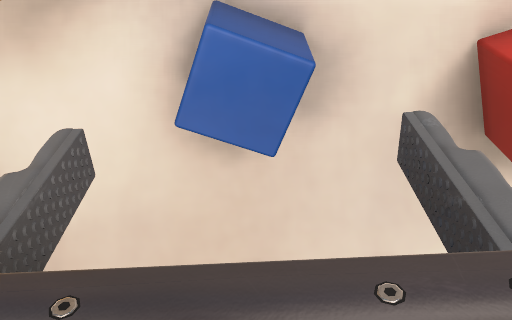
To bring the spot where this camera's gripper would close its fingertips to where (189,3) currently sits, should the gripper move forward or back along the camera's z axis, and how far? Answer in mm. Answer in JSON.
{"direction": "forward", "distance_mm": 64}

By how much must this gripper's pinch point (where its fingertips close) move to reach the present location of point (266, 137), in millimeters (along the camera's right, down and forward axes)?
(9, -5, 47)

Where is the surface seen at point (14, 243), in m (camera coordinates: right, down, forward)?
(-0.060, 0.021, 0.112)

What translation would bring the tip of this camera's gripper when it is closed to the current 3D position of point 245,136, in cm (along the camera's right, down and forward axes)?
(0.0, -0.5, 4.6)

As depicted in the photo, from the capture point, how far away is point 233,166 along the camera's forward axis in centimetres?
27.7

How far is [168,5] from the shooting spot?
228 mm

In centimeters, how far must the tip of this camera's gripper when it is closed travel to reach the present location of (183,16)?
10.1

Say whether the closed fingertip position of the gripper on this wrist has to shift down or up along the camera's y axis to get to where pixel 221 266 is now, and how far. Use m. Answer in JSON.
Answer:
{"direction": "down", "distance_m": 0.024}

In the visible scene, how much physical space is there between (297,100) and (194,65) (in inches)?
1.86

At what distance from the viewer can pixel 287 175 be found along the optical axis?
0.28 meters

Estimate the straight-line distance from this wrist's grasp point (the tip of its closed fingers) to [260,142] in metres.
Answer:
0.05

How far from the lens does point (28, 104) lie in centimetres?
25.4

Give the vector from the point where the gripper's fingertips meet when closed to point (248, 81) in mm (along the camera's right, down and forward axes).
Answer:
(1, -28, 33)

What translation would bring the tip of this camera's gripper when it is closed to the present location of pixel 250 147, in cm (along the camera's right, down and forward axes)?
(0.2, 0.0, 4.9)

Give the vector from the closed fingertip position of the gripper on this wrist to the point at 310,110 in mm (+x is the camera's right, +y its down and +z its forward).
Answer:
(35, -23, 95)

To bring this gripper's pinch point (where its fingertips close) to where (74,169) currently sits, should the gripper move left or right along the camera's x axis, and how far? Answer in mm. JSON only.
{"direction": "left", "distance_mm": 56}

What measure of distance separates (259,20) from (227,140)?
6.2cm

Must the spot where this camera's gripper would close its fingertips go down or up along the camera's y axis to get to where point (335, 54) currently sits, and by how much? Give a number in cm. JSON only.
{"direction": "up", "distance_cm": 5.1}

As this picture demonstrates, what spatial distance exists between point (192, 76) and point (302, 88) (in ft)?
0.16

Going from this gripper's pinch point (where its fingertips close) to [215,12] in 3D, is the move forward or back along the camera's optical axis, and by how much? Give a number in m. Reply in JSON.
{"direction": "forward", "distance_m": 0.040}
